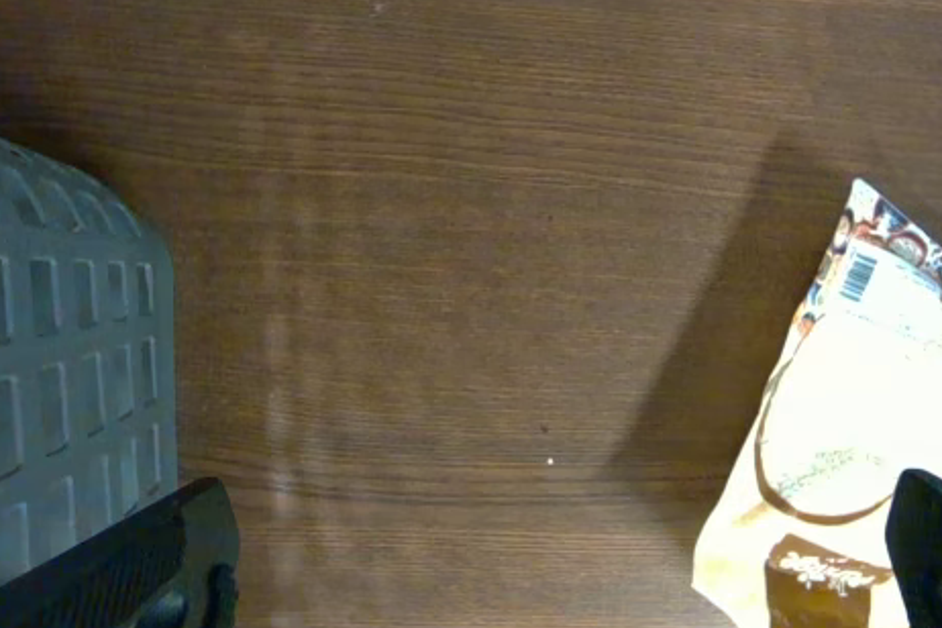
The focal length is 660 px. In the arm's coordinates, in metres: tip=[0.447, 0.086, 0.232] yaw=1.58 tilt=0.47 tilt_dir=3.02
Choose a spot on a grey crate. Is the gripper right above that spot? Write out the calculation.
Grey crate: pixel (41, 266)
Where the gripper would land: (532, 345)
Gap right in the picture ≈ -0.163 m
Gap up in the picture ≈ 0.035 m
Picture right, in the arm's axes = (cos(yaw), sin(yaw)) = (cos(1.58), sin(1.58)) = (-0.009, 1.000)
Picture up, in the arm's axes = (-sin(yaw), cos(yaw)) = (-1.000, -0.009)
Move = gap right × picture right + gap up × picture up = -0.163 × (-0.009, 1.000) + 0.035 × (-1.000, -0.009) = (-0.034, -0.163) m
Goal = tip + move = (0.447, 0.086) + (-0.034, -0.163) = (0.413, -0.077) m
Length of the move = √((-0.034)² + (-0.163)²) = 0.167 m
Lined up (within 0.02 m)? 0.167 ≥ 0.02, so no
